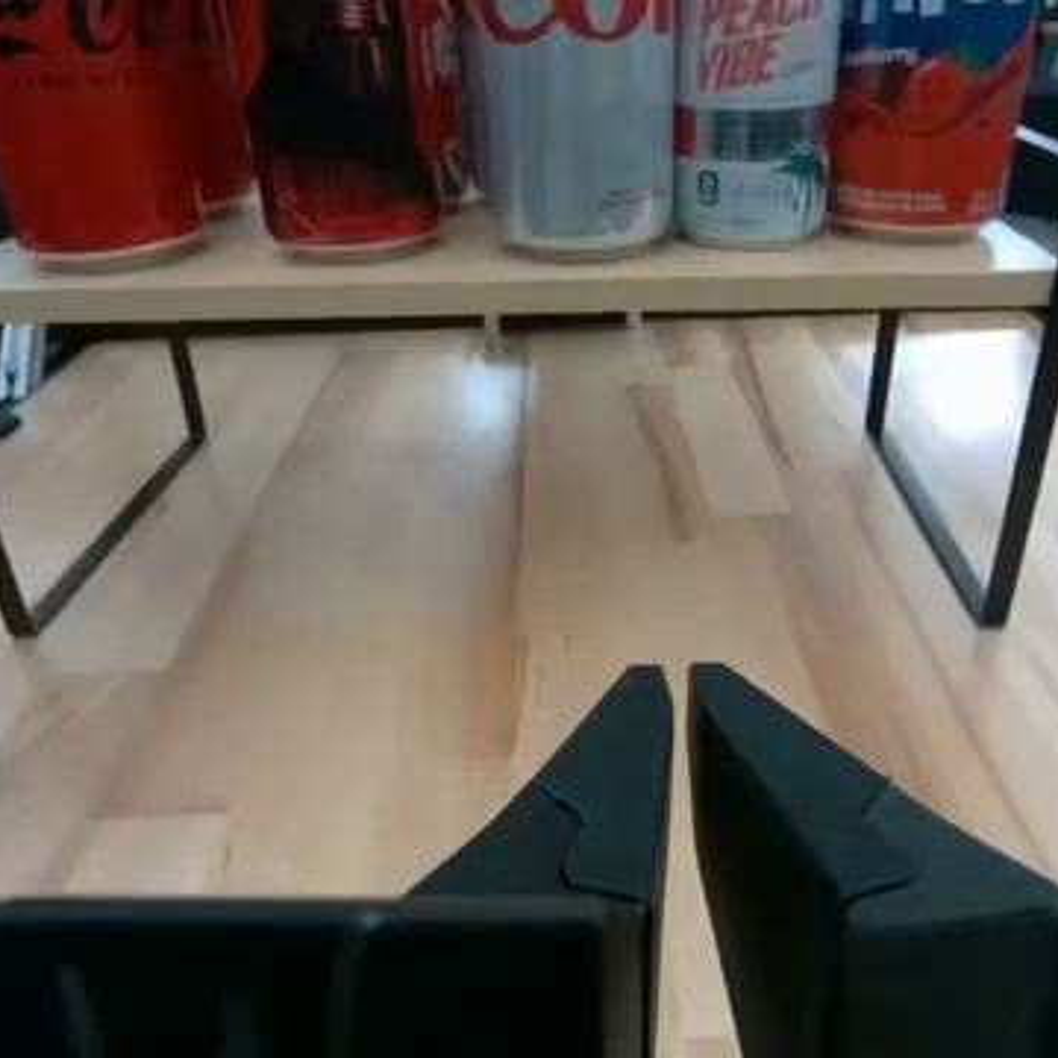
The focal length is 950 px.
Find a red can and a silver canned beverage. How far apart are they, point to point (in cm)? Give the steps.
Red can: at (69, 63), depth ≈ 30.4 cm
Silver canned beverage: at (574, 57), depth ≈ 29.9 cm
Gap across the image ≈ 16.3 cm
Depth gap = 30.4 − 29.9 = 0.5 cm
Straight-line distance = √(gap across the image² + depth gap²) = √(16.3² + 0.5²) = 16.3 cm
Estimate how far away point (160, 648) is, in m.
0.386
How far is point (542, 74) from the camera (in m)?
0.303
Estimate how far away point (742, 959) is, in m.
0.077
